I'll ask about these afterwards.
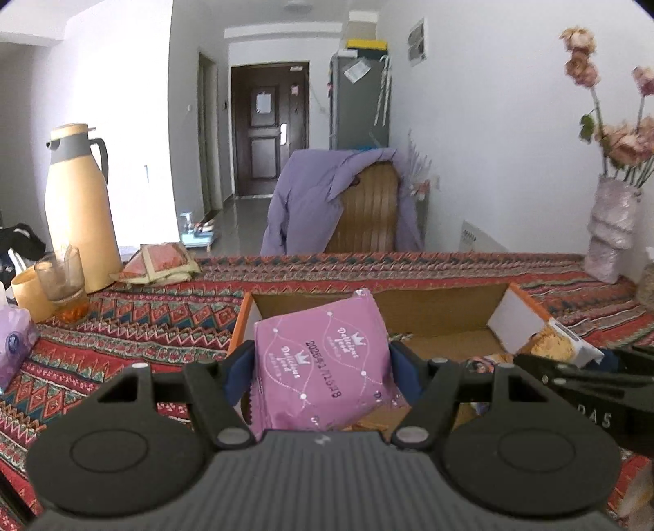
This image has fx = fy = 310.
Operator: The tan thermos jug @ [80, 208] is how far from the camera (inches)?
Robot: The depth is 15.4 in.
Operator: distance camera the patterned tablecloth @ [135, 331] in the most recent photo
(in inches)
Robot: Around 14.0 in.
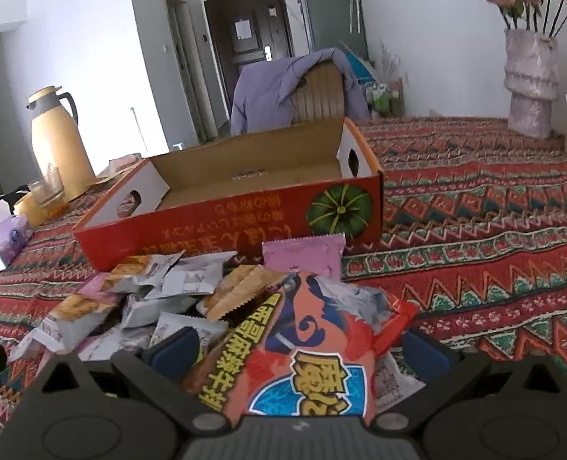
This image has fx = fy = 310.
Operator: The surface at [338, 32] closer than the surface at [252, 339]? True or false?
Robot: False
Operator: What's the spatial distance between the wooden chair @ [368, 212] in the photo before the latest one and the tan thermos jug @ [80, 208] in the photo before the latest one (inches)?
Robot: Close to 36.6 in.
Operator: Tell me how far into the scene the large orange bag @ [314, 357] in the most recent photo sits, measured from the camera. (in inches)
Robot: 5.2 in.
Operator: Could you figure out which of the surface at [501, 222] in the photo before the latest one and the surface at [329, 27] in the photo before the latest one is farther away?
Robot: That would be the surface at [329, 27] in the photo before the latest one.
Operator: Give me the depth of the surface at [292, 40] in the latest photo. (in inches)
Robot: Estimated at 158.0 in.
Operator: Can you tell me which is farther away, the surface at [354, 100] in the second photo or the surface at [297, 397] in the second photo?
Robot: The surface at [354, 100] in the second photo is the farther one.
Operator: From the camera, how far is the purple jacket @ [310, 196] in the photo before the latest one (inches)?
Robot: The purple jacket @ [310, 196] in the photo before the latest one sits about 42.7 in away.
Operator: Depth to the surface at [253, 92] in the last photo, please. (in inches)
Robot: It's about 46.7 in away.
